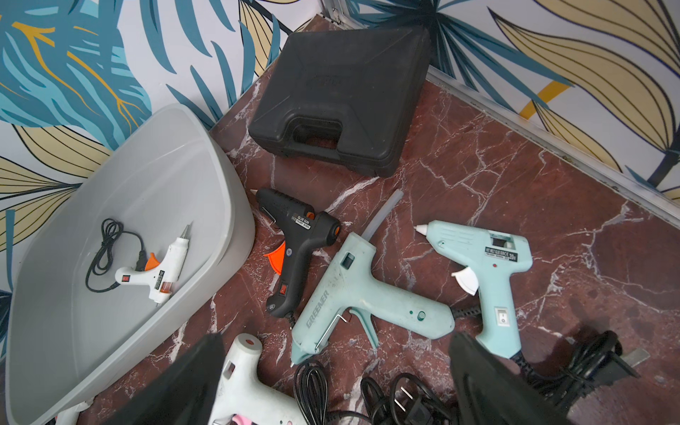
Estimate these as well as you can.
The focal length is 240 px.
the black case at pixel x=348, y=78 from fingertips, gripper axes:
right by 0.02 meters, up by 0.09 meters, forward by 0.30 meters
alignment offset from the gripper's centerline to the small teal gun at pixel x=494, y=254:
right by 0.16 meters, down by 0.06 meters
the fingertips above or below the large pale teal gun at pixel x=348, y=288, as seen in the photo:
below
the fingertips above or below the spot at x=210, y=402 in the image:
above
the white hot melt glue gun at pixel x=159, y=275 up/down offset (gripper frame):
down by 0.18 meters
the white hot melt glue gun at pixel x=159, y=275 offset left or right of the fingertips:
left by 0.30 meters
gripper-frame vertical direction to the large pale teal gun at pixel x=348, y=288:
down
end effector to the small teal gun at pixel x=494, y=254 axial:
0.14 meters
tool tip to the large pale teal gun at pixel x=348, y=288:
0.19 meters
